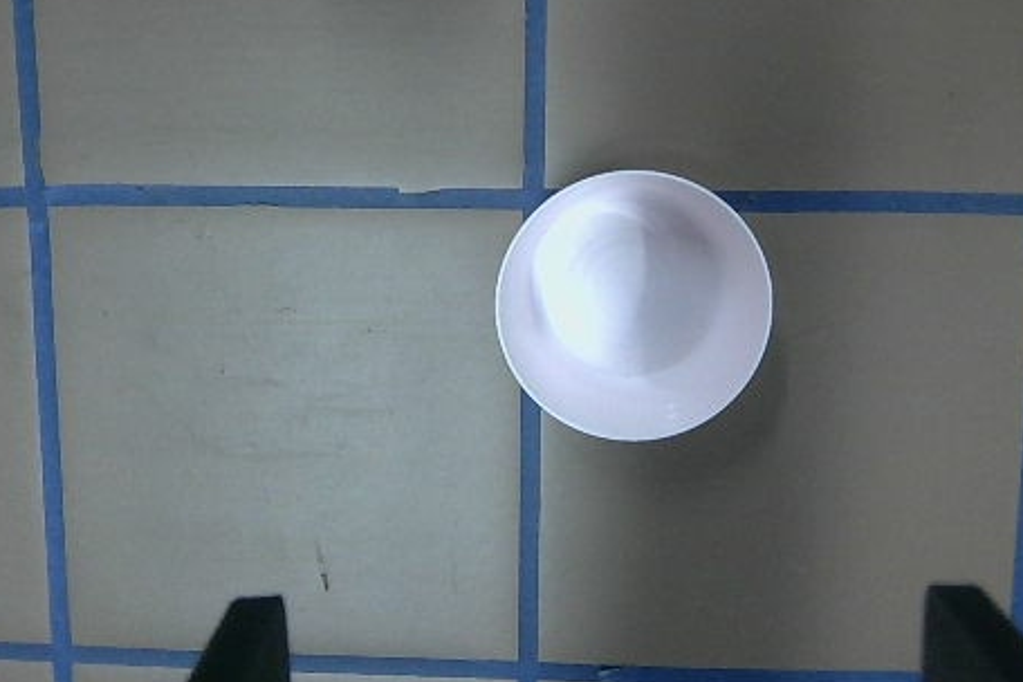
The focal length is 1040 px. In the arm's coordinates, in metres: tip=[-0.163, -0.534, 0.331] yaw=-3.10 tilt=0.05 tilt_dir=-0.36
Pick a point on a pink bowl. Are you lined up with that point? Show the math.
Pink bowl: pixel (636, 306)
Going straight down, the gripper lands at: (582, 295)
Error right in the picture ≈ 0.025 m
Error up in the picture ≈ -0.006 m
Picture right, in the arm's axes = (cos(yaw), sin(yaw)) = (cos(-3.10), sin(-3.10)) = (-0.999, -0.042)
Picture up, in the arm's axes = (-sin(yaw), cos(yaw)) = (0.042, -0.999)
Move = error right × picture right + error up × picture up = 0.025 × (-0.999, -0.042) + (-0.006) × (0.042, -0.999) = (-0.025, 0.005) m
Goal = tip + move = (-0.163, -0.534) + (-0.025, 0.005) = (-0.188, -0.529) m
Length of the move = √((-0.025)² + 0.005²) = 0.025 m
Lined up (within 0.02 m)? 0.025 ≥ 0.02, so no
